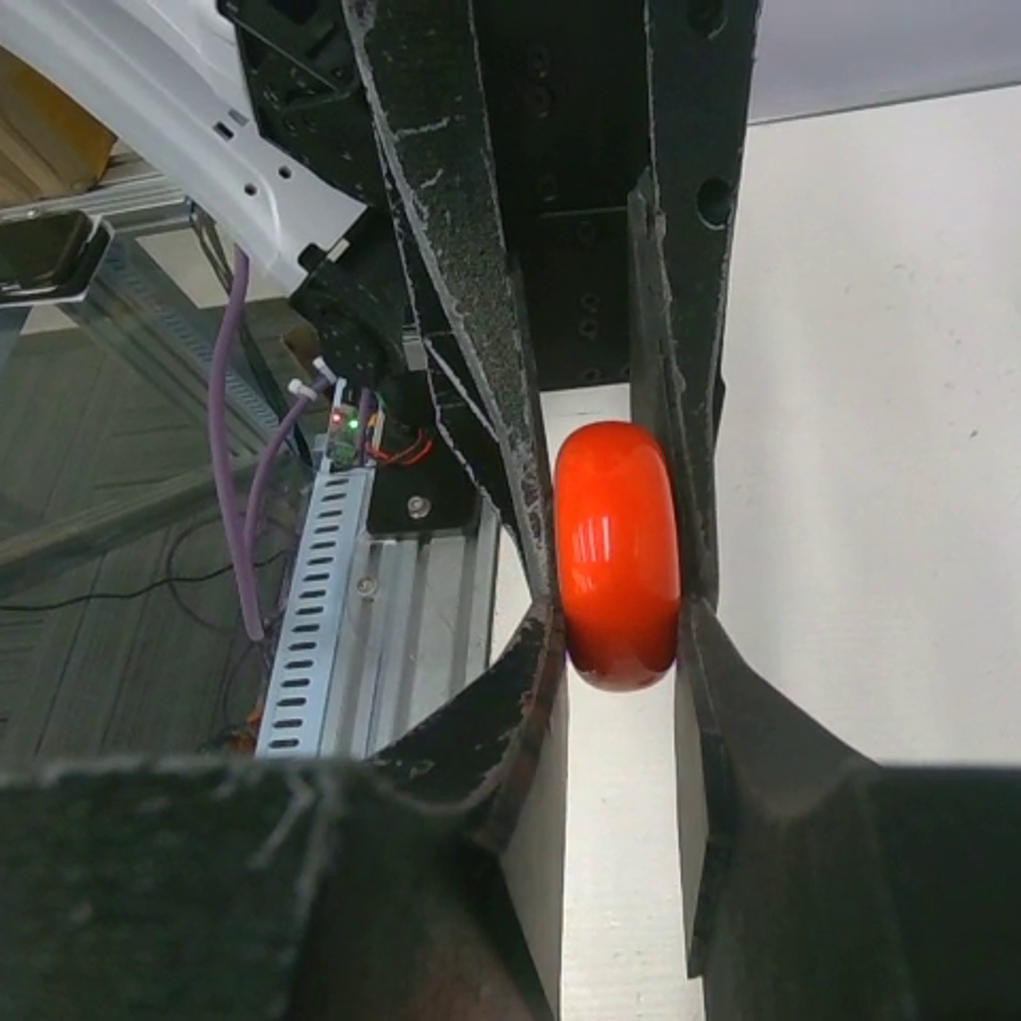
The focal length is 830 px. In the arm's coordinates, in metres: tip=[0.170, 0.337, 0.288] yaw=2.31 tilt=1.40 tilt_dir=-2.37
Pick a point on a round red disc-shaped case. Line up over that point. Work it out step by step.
Round red disc-shaped case: at (615, 500)
Where the gripper would land: (627, 614)
Error right in the picture ≈ 0.002 m
Error up in the picture ≈ 0.009 m
Picture right, in the arm's axes = (cos(yaw), sin(yaw)) = (cos(2.31), sin(2.31)) = (-0.674, 0.739)
Picture up, in the arm's axes = (-sin(yaw), cos(yaw)) = (-0.739, -0.674)
Move = error right × picture right + error up × picture up = 0.002 × (-0.674, 0.739) + 0.009 × (-0.739, -0.674) = (-0.008, -0.005) m
New position = tip + move = (0.170, 0.337) + (-0.008, -0.005) = (0.162, 0.332) m
Distance to move = √((-0.008)² + (-0.005)²) = 0.009 m
Lined up before the move (within 0.02 m)? 0.009 < 0.02, so yes
